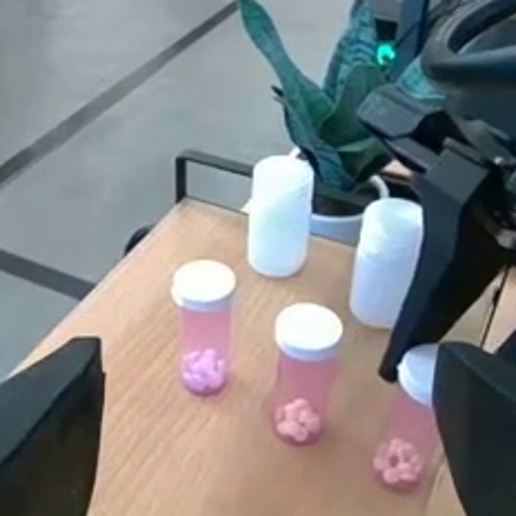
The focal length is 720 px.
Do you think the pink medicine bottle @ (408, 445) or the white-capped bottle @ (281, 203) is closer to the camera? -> the pink medicine bottle
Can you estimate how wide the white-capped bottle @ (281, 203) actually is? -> ~3.3 centimeters
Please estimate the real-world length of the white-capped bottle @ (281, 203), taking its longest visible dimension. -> ~6.5 centimeters
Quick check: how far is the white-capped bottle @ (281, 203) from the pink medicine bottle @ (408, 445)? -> ~13.7 centimeters
